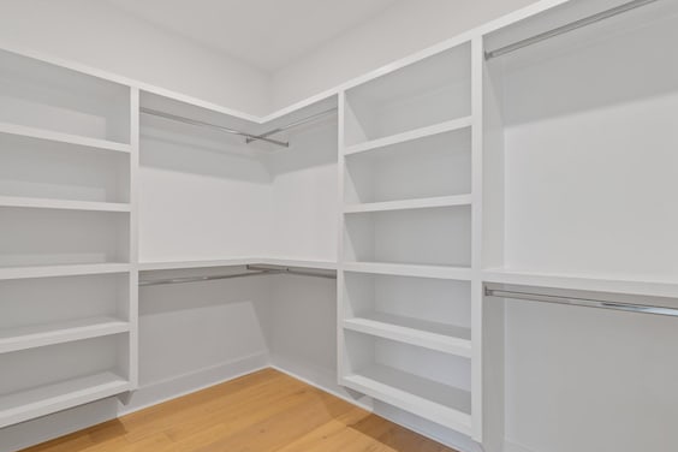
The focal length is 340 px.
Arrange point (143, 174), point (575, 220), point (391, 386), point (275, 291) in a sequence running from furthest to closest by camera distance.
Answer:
point (275, 291) > point (143, 174) > point (391, 386) > point (575, 220)

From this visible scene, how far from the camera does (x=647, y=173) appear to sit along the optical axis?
4.60ft

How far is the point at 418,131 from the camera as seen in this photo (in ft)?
5.70

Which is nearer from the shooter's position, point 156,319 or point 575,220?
point 575,220

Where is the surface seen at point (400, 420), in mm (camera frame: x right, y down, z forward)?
(379, 1202, 2090)

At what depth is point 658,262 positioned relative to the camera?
53.8 inches

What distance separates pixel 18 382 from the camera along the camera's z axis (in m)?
1.76

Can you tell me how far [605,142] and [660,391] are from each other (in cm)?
101

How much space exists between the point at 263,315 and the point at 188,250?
2.99 ft

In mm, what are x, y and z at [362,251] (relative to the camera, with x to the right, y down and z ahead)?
(142, 165, 2147)

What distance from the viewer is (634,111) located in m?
1.44

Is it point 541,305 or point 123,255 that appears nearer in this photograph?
point 541,305

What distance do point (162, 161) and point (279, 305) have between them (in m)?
1.49

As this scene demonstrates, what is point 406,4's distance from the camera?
2.20 meters

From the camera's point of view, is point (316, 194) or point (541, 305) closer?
point (541, 305)

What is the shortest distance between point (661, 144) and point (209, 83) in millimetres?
2746

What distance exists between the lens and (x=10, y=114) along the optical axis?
70.6 inches

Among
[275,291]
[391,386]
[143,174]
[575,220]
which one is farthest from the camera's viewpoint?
[275,291]

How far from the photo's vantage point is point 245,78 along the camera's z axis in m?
2.95

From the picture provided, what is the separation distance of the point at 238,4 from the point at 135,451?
8.88 ft

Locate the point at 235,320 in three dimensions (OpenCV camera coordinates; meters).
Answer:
(-0.87, 0.79, 2.79)

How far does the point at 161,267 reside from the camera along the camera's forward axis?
2068mm

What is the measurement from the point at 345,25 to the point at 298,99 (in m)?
0.67
